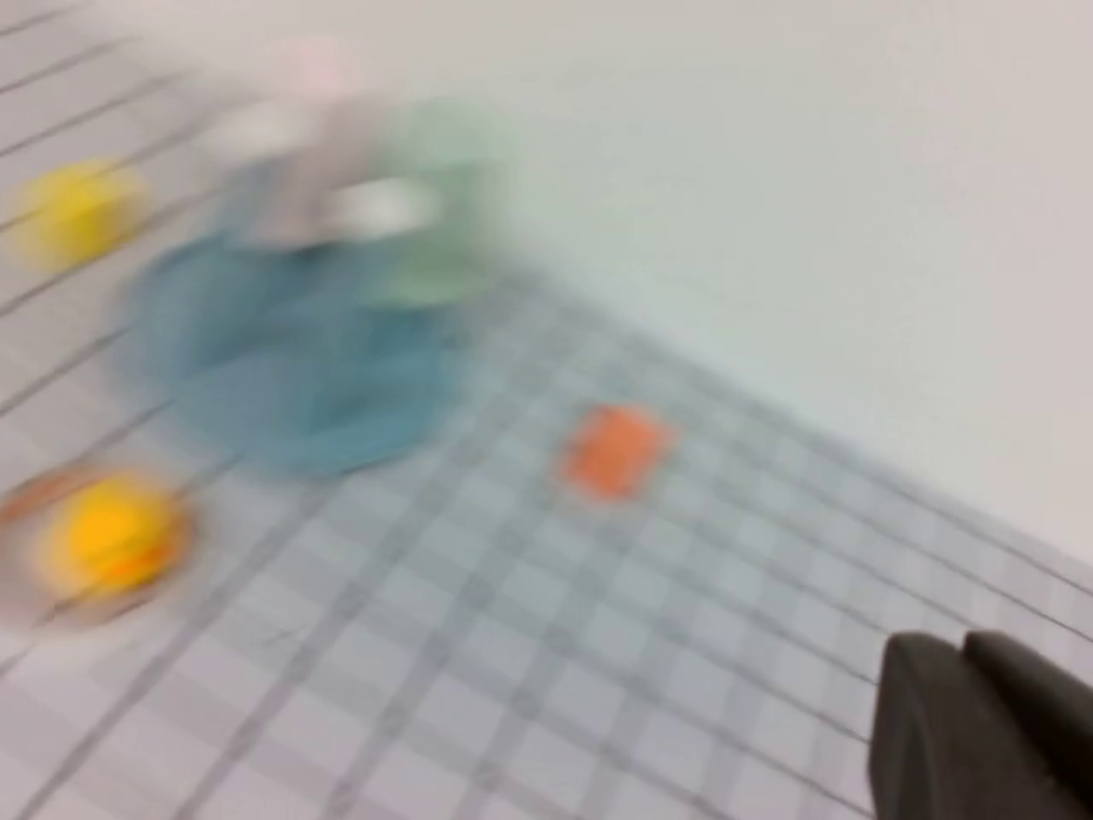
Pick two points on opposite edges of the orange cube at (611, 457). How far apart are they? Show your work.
Real size ≈ 5.3 cm
Edge pixels: (591, 492), (639, 411)
Apparent size = √((639 - 591)² + (492 - 411)²) = 94 px
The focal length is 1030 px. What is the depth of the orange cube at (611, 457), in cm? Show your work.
Distance from the camera = focal length · real size / apparent size = 1030 · 5.3 / 94 = 58.1 cm
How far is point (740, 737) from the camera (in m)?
0.503
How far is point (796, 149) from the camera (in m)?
0.554
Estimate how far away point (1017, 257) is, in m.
0.538
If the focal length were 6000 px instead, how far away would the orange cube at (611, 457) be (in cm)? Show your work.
Distance from the camera = focal length · real size / apparent size = 6000 · 5.3 / 94 = 338.3 cm
